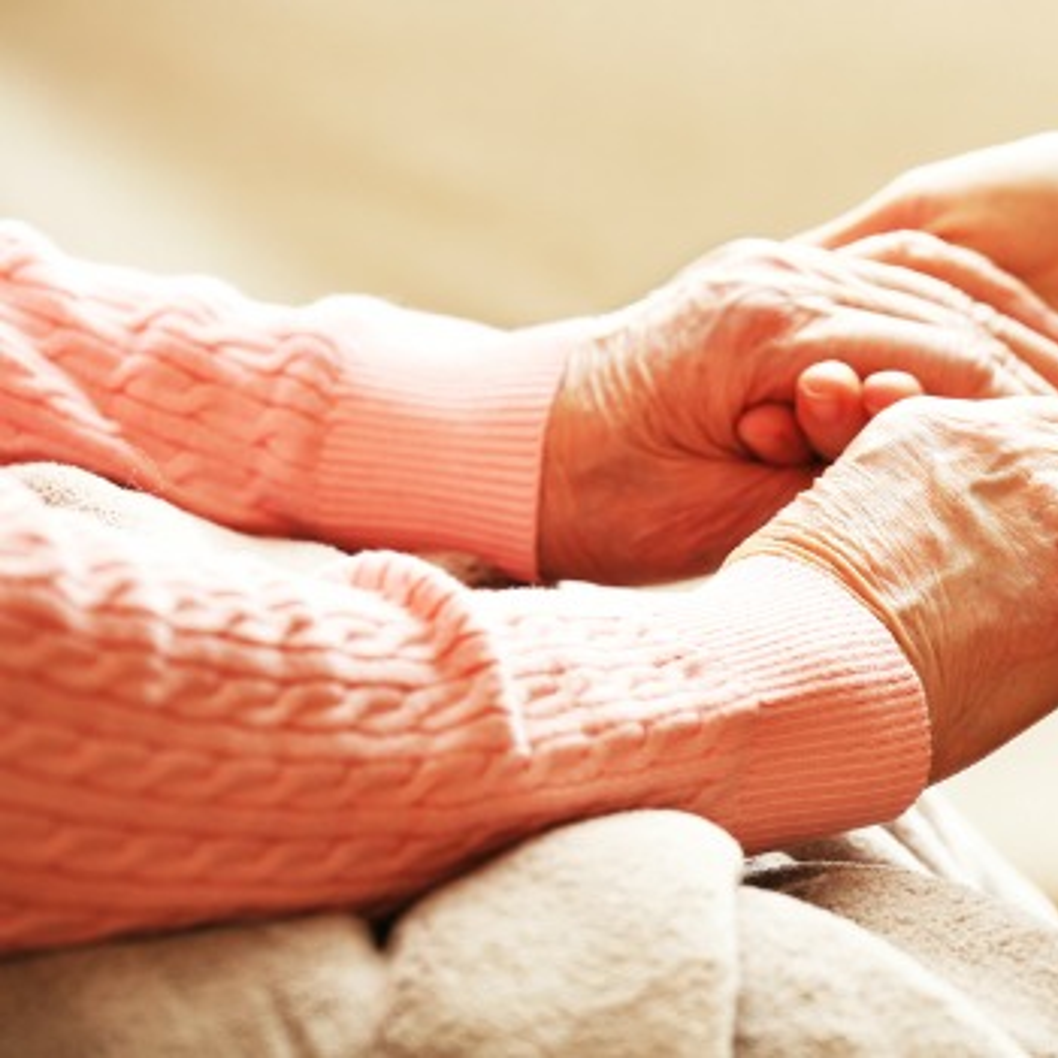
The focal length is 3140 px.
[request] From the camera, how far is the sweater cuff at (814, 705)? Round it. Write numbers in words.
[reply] Eighty-eight centimetres.
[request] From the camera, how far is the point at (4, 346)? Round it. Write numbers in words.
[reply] Ninety-seven centimetres.
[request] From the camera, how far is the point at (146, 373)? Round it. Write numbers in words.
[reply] One hundred centimetres.
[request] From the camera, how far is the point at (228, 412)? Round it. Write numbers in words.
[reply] One hundred two centimetres.
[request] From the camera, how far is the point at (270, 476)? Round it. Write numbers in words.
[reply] One hundred two centimetres.
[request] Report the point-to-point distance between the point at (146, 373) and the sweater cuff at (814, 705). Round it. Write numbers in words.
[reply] Twenty-seven centimetres.
